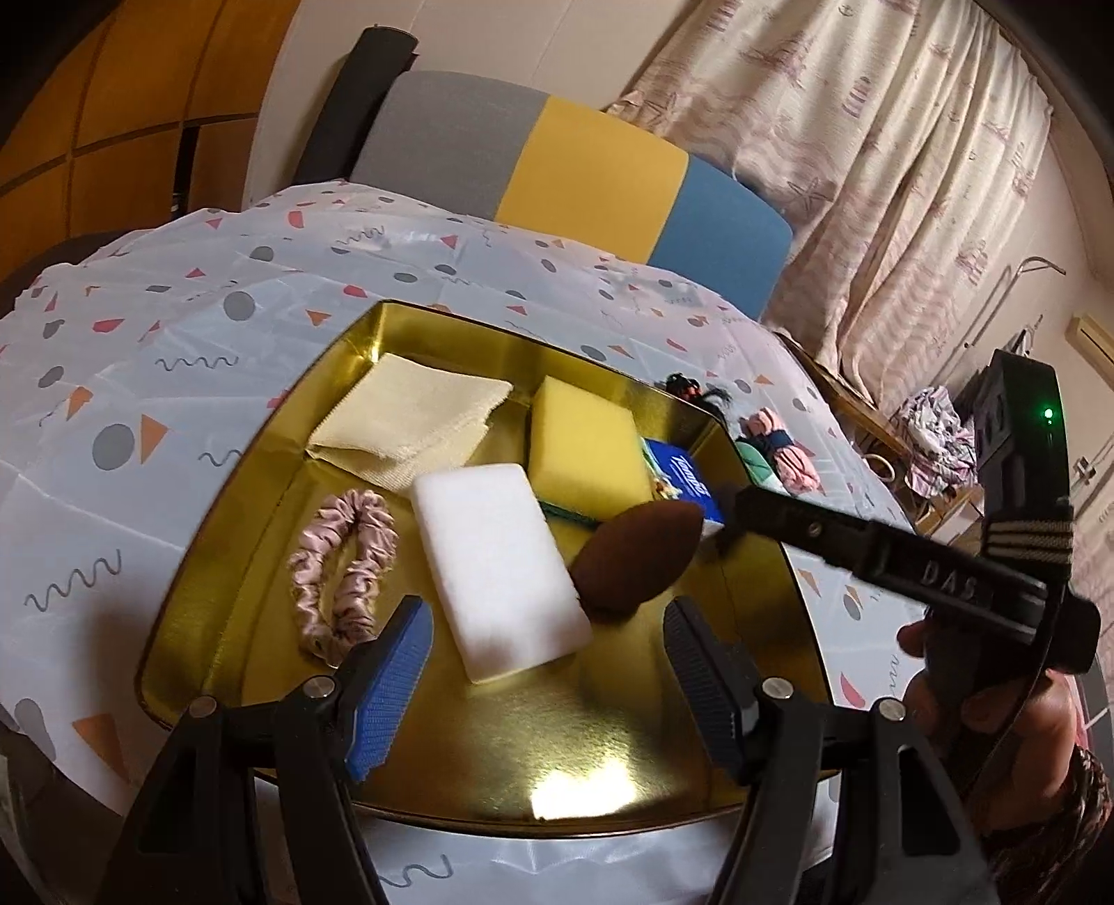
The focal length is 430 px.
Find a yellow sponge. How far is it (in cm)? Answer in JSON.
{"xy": [585, 446], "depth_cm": 24.5}
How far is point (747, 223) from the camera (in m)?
0.880
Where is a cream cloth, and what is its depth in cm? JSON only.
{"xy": [411, 425], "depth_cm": 21.8}
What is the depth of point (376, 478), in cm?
20.4
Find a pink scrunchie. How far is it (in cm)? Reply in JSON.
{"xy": [342, 571], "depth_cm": 16.7}
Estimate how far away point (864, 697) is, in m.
0.245
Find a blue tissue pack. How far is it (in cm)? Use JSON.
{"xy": [679, 470], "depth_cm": 28.1}
